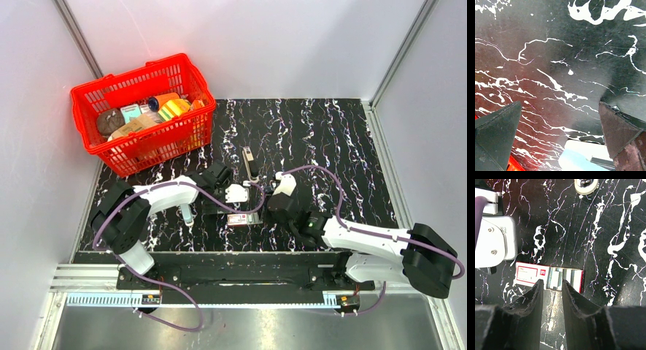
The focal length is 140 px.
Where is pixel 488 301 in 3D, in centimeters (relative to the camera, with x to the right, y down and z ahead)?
(-15.3, 7.8, 28.6)

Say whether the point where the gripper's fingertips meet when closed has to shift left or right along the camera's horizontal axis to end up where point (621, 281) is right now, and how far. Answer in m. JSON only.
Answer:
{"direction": "right", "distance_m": 0.095}

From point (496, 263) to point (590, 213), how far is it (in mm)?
164

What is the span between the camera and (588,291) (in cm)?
21.8

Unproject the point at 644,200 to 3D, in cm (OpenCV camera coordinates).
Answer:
(11.6, -8.9, 19.8)

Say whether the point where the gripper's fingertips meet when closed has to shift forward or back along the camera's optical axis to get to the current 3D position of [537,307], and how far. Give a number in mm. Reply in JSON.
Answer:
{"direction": "back", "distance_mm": 58}

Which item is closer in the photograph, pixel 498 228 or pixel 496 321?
pixel 496 321

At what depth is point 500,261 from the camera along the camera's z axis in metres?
0.127

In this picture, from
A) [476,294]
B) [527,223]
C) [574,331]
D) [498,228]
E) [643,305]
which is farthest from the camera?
[476,294]

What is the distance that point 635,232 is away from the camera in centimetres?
20.0

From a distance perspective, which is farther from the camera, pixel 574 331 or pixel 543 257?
pixel 543 257

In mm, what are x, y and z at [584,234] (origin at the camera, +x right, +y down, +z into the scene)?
(38, -47, 225)

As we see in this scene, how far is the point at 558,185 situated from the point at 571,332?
24.4cm

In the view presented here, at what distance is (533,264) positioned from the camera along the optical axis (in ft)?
0.817

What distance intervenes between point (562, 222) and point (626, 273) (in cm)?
13.1

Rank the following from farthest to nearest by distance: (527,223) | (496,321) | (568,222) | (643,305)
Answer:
(527,223)
(568,222)
(643,305)
(496,321)

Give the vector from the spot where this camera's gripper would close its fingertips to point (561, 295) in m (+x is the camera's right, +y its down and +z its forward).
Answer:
(0.009, 0.030, 0.083)

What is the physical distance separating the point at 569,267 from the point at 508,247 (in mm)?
122

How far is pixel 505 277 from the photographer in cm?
27.4

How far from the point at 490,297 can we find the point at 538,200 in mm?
218

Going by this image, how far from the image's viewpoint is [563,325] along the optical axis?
0.228 m

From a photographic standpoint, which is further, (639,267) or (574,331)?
(639,267)

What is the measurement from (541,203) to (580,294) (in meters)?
0.209

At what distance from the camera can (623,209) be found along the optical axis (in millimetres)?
207

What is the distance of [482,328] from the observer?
30 millimetres

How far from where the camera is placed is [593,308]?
74 mm

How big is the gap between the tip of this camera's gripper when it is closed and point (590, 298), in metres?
0.091
